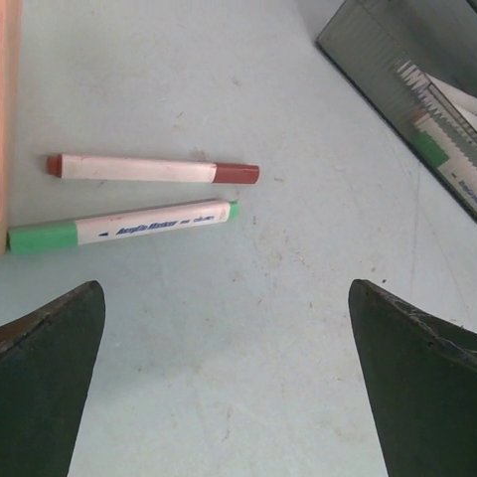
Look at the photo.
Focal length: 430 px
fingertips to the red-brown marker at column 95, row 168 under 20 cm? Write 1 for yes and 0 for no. 1
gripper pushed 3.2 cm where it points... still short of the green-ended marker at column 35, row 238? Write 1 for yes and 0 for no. 1
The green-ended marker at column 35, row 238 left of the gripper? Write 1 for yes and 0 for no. 1
